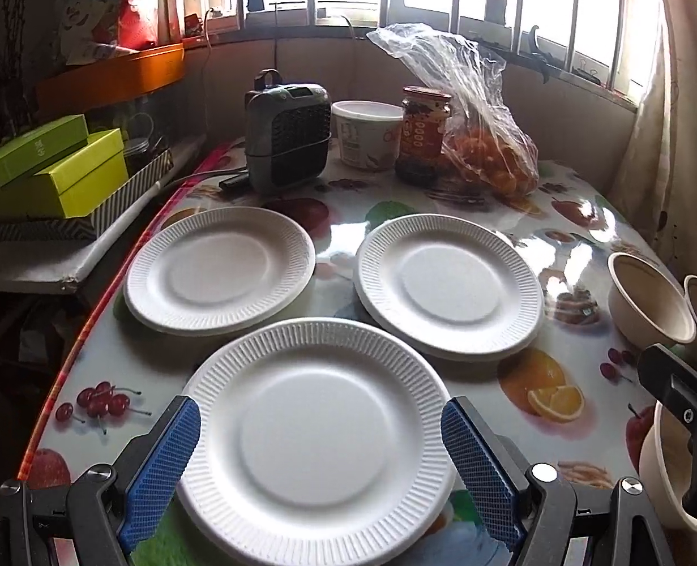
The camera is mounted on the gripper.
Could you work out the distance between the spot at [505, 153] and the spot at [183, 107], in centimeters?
~62.1cm.

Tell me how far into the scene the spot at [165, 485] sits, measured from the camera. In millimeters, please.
~74mm.

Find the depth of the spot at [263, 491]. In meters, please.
~0.168m.

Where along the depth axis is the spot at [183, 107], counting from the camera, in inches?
~24.0in.

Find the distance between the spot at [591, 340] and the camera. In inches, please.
~10.6in.

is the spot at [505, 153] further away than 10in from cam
Yes.

